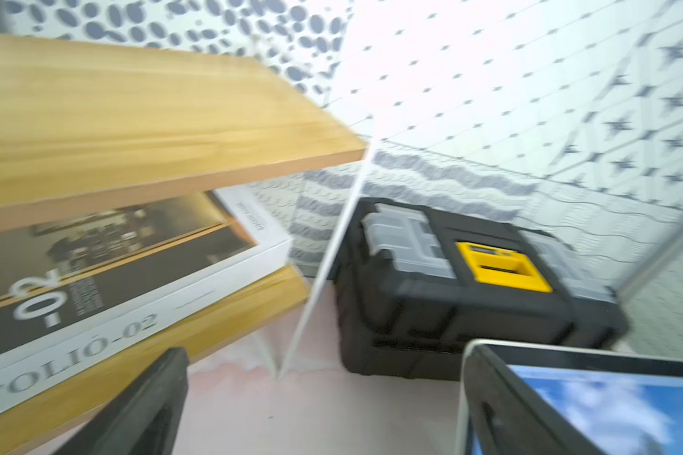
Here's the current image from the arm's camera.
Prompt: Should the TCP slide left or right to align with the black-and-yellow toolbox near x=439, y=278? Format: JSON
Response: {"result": "right"}

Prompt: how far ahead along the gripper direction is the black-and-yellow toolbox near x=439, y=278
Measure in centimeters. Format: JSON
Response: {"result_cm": 24}

